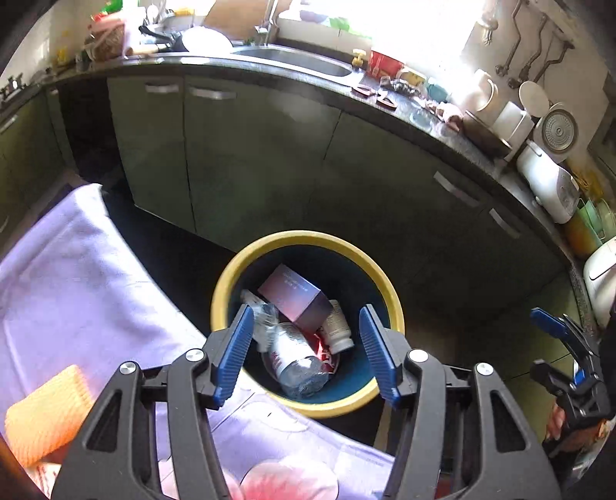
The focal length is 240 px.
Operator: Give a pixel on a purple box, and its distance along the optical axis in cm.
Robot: <296, 296>, 30 cm
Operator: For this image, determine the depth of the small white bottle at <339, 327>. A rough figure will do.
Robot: around 35 cm
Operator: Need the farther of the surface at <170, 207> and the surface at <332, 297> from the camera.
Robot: the surface at <170, 207>
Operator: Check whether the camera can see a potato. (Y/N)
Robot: N
